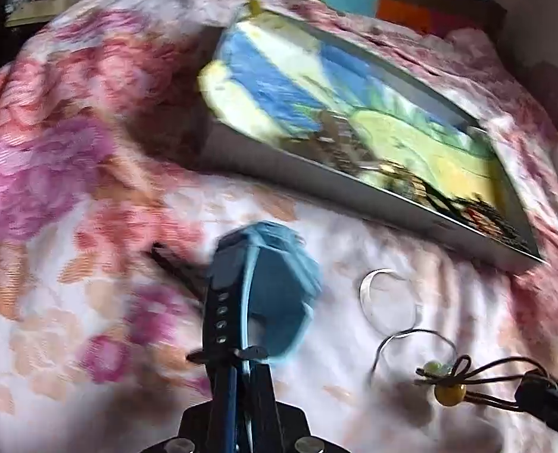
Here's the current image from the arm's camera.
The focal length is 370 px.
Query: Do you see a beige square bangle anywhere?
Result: no
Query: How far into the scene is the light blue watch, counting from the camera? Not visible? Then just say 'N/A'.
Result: 6.4 inches
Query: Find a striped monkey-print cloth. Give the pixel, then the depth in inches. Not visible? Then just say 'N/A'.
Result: N/A
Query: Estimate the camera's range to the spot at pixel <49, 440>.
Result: 3.8 inches
